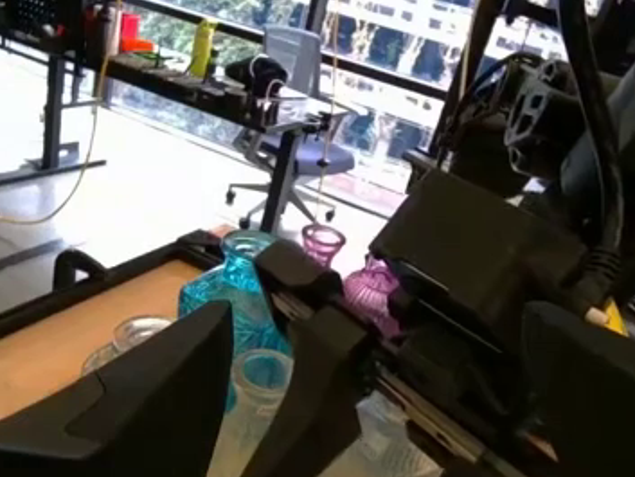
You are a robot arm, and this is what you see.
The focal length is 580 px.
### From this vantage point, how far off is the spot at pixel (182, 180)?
Approx. 3457 millimetres

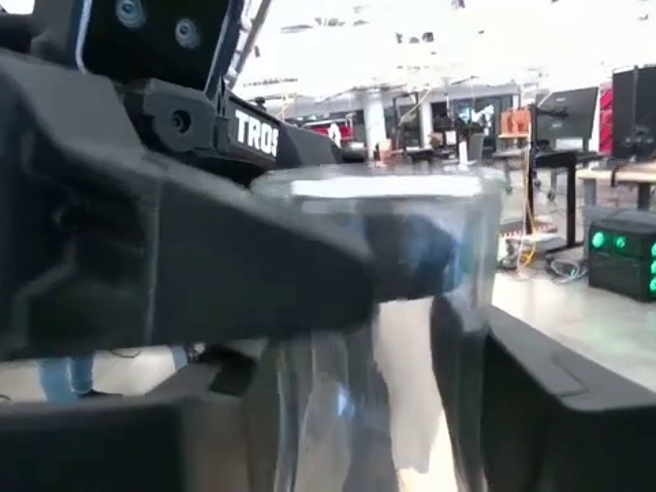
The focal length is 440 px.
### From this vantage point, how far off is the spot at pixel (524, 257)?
Approx. 3989 millimetres

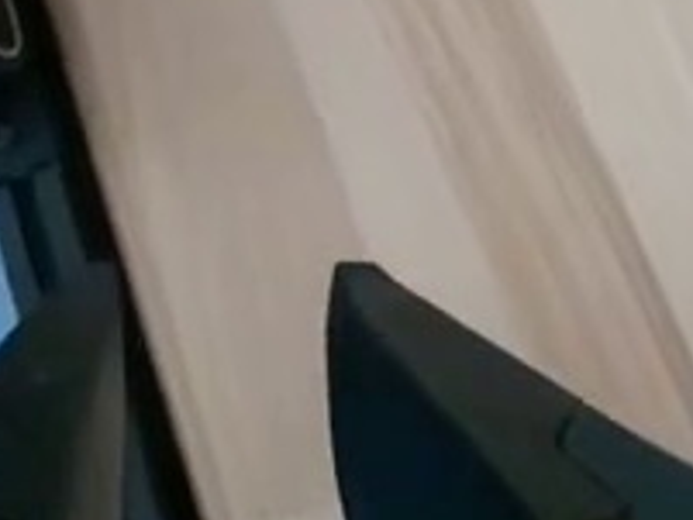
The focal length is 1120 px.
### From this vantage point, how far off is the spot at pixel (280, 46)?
Approx. 231 millimetres

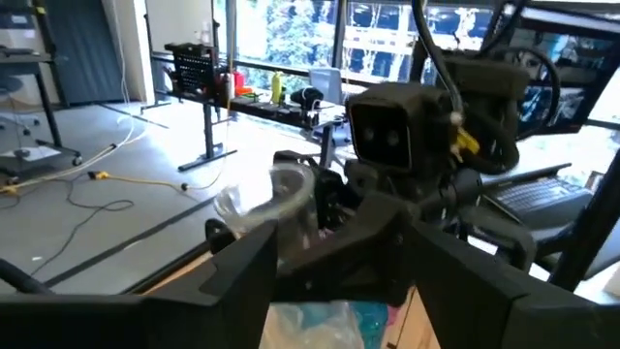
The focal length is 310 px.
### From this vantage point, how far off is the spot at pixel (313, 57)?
Approx. 3516 millimetres

